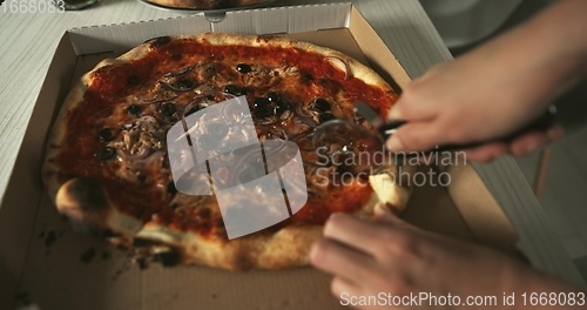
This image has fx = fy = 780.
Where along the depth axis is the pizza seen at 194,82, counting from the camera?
0.719 m
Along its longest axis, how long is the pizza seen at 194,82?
0.293 m
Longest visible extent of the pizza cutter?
0.196 m
